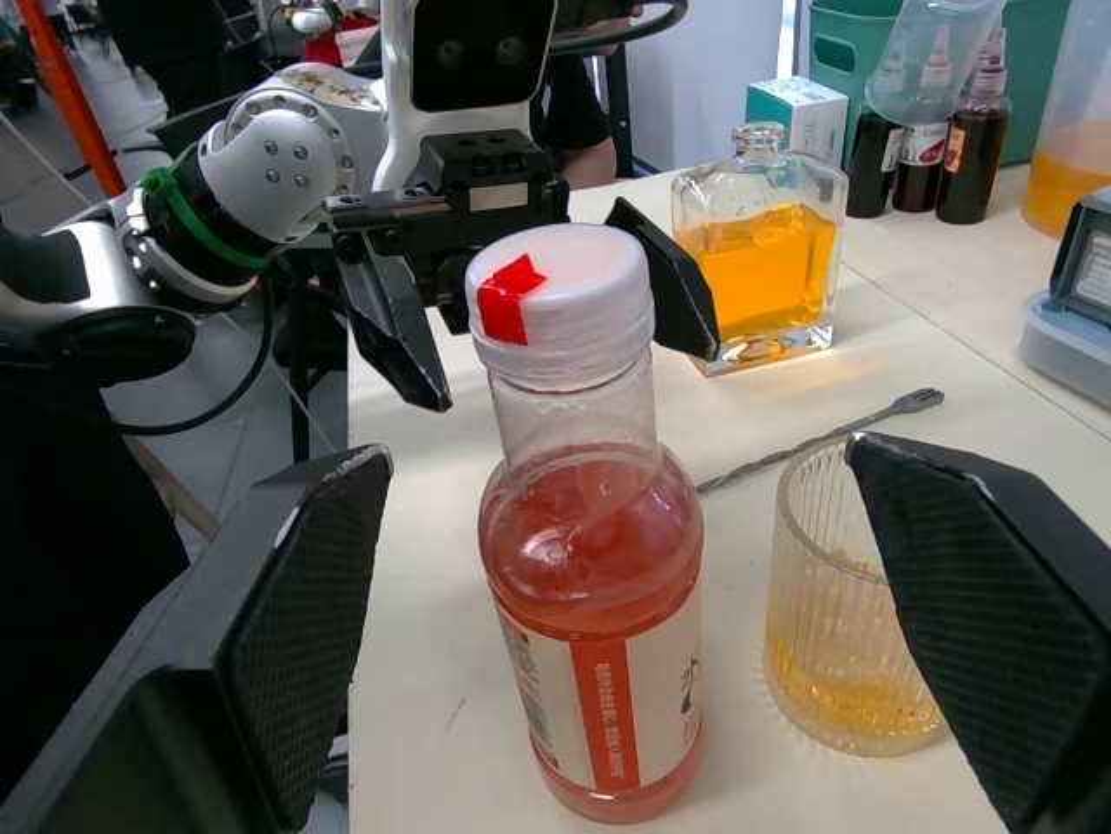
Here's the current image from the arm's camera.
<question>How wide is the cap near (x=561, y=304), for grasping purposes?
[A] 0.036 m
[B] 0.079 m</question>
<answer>A</answer>
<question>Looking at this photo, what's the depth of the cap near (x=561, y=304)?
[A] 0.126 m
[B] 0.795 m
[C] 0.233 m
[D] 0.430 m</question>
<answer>A</answer>
